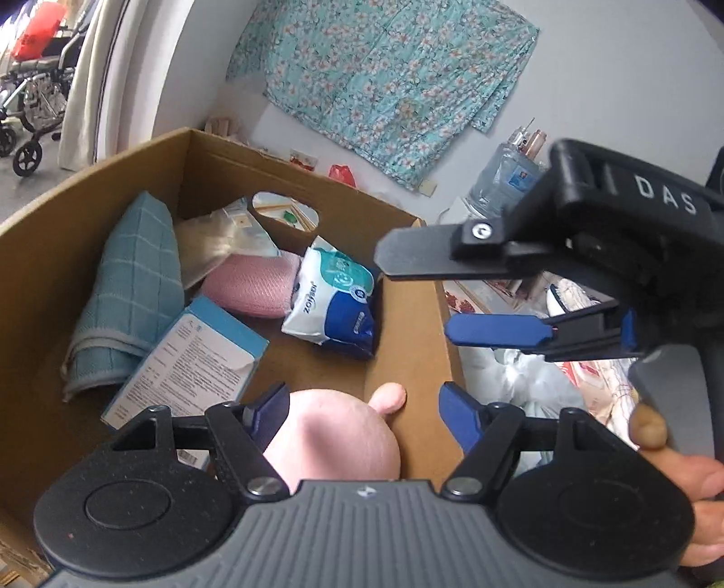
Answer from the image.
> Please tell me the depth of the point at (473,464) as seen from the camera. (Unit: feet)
0.2 ft
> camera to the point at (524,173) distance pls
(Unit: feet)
4.7 ft
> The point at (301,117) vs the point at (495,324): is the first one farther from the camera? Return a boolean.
true
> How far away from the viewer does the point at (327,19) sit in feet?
4.0 ft
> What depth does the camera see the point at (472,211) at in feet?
5.2 ft
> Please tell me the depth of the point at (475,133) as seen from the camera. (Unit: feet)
5.0 ft
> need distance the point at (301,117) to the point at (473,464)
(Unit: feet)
5.9 ft
